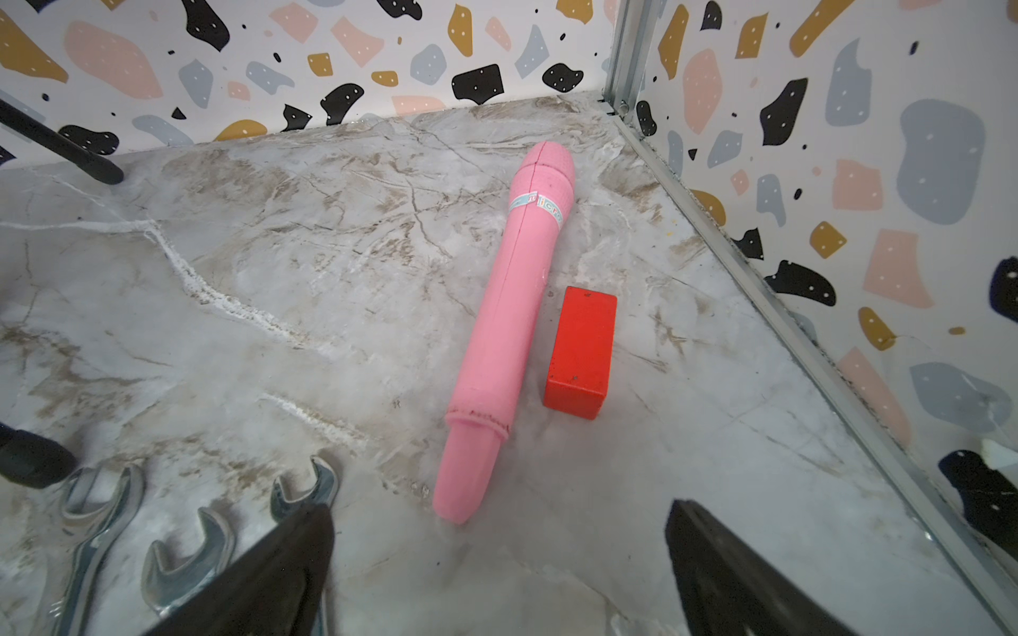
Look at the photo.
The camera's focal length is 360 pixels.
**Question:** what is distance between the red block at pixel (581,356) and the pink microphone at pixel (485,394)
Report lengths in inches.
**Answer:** 2.0 inches

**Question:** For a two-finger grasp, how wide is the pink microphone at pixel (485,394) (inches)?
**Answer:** 1.2 inches

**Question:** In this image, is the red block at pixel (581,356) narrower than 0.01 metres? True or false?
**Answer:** false

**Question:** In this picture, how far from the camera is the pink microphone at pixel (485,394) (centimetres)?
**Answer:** 16.3 centimetres

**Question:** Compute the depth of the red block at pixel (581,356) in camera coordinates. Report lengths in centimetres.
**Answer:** 17.5 centimetres

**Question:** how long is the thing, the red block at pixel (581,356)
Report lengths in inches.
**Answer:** 2.4 inches

